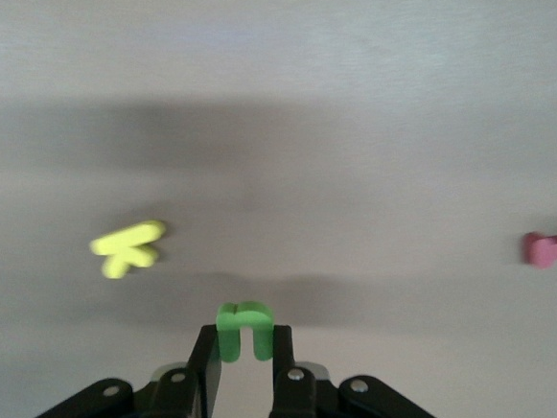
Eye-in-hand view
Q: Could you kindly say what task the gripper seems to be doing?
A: Picking up or placing letter-shaped pieces
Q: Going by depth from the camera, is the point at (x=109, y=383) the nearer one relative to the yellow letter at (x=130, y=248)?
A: yes
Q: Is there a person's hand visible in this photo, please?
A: No, there is no person's hand in view.
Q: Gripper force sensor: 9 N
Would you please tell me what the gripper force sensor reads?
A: 9 N
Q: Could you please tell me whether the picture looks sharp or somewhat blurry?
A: Somewhat blurry
